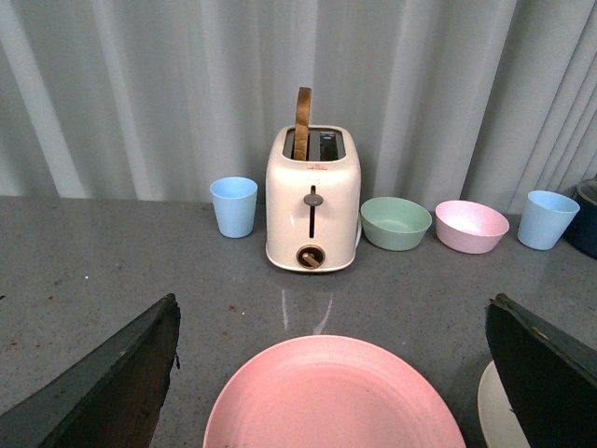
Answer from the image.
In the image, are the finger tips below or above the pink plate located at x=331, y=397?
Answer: Above
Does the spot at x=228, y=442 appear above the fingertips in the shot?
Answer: No
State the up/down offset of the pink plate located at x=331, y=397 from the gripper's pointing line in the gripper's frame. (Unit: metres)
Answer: 0.279 down
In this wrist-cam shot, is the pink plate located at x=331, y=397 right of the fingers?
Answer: Yes
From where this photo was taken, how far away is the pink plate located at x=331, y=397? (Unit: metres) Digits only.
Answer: 0.391
